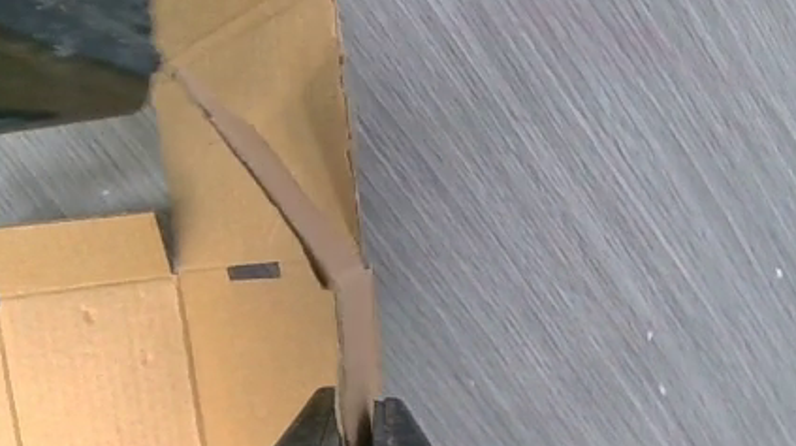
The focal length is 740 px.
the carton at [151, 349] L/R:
left
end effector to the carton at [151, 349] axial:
0.072 m
